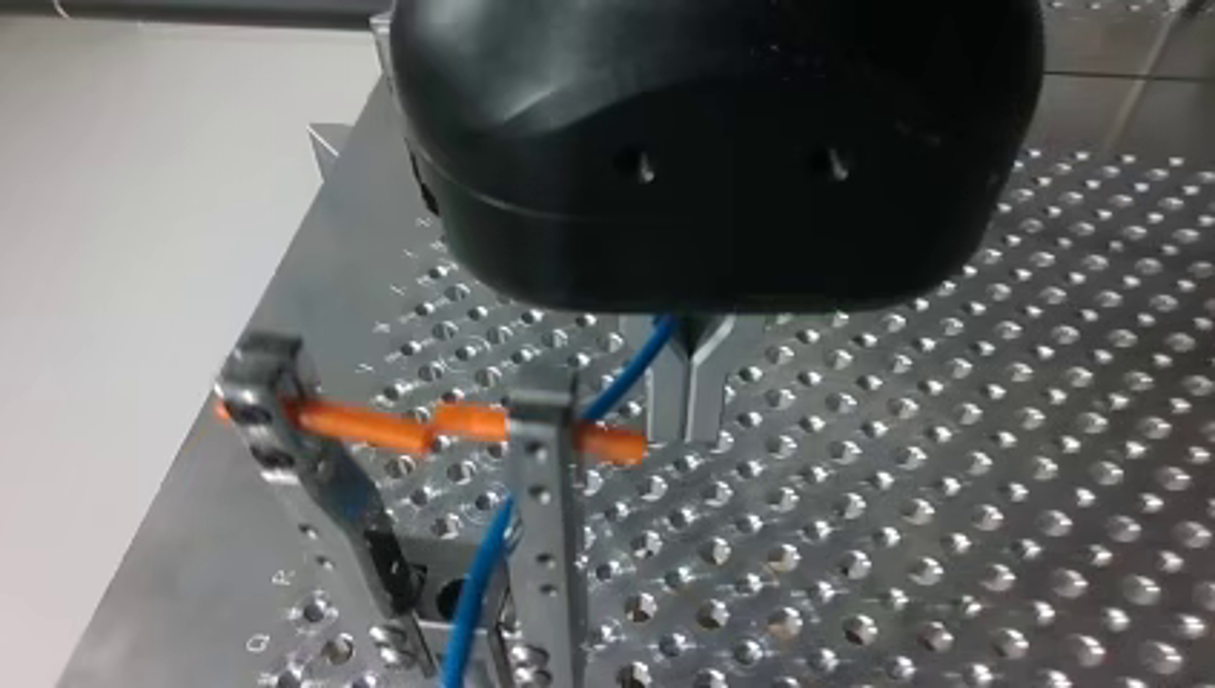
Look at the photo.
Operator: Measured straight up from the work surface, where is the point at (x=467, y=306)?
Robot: 0.0 inches
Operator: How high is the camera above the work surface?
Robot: 9.1 inches
